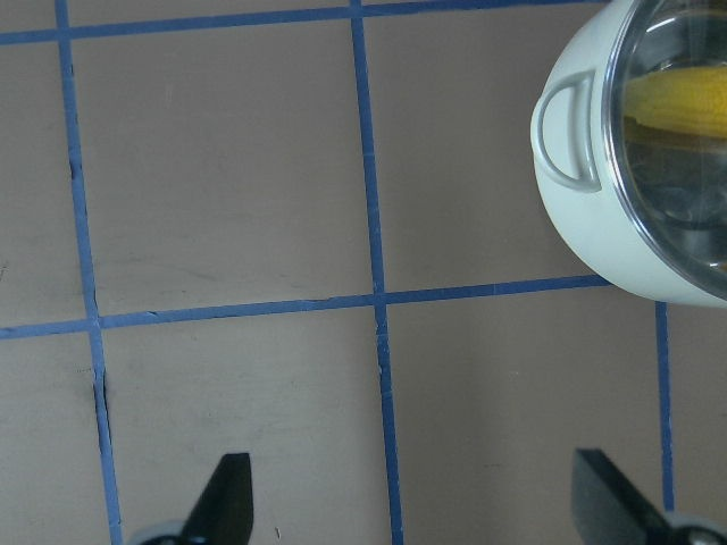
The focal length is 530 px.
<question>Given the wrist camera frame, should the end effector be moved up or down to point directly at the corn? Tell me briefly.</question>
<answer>Needs to go up.</answer>
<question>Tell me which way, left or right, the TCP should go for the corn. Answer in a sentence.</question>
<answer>For the corn, it's right.</answer>
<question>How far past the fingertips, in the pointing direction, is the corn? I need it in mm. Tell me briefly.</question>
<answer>Looks like 210 millimetres.</answer>
